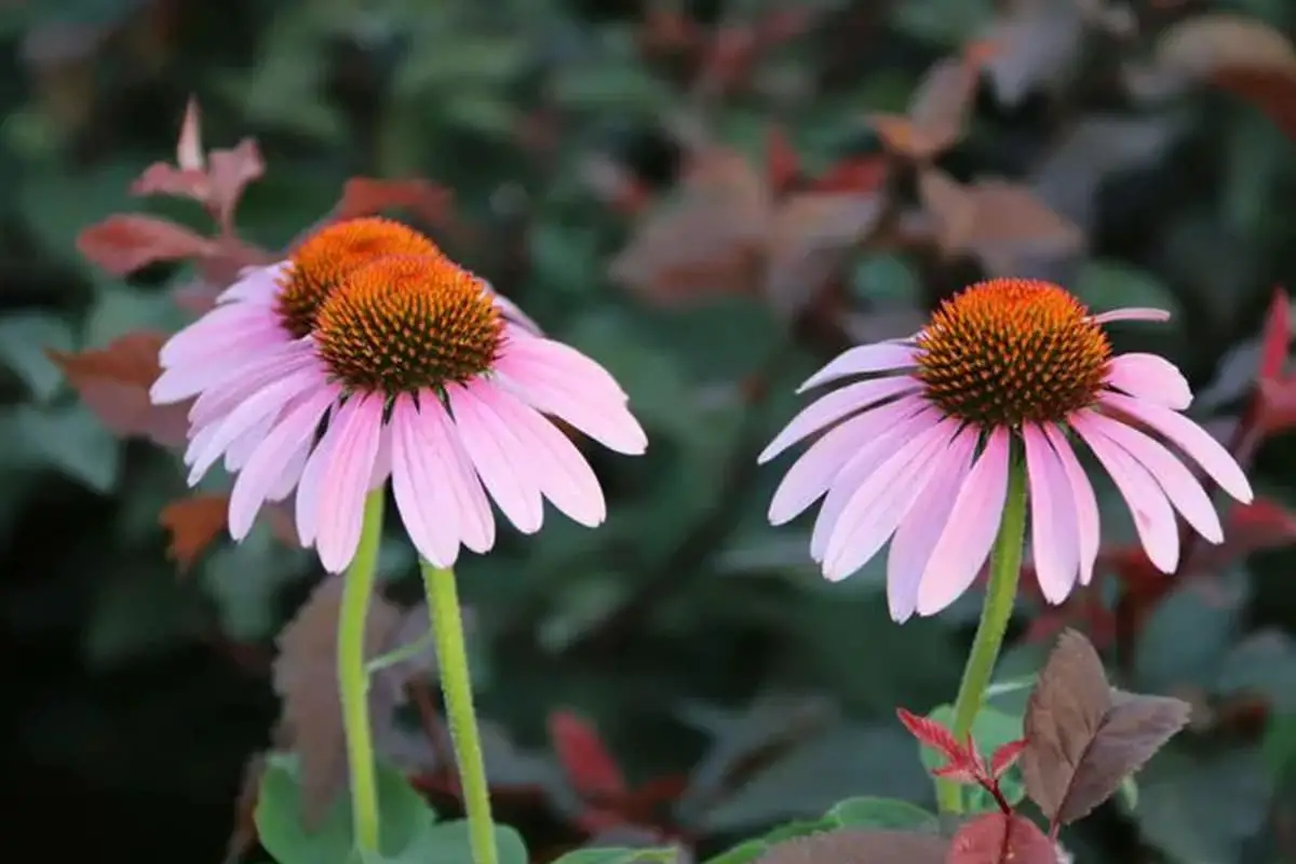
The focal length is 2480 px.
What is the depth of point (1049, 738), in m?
0.423
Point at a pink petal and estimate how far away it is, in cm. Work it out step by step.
Position in the image: (926, 524)
Edge pixels: (892, 617), (967, 428)
Apparent size = √((967 - 892)² + (617 - 428)²) = 203 px
Physical size ≈ 3.5 cm
Distance from the camera = focal length · physical size / apparent size = 2480 · 3.5 / 203 = 42.8 cm
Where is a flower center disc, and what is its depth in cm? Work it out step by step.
Position in the image: (1011, 354)
Edge pixels: (918, 356), (1109, 351)
Apparent size = √((1109 - 918)² + (356 - 351)²) = 191 px
Physical size ≈ 3.5 cm
Distance from the camera = focal length · physical size / apparent size = 2480 · 3.5 / 191 = 45.4 cm
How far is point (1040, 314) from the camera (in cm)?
46.3
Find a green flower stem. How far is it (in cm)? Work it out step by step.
Position in the image: (990, 622)
Edge pixels: (946, 811), (1024, 463)
Apparent size = √((1024 - 946)² + (811 - 463)²) = 357 px
Physical size ≈ 6.3 cm
Distance from the camera = focal length · physical size / apparent size = 2480 · 6.3 / 357 = 43.8 cm
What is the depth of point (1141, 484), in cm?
43.0
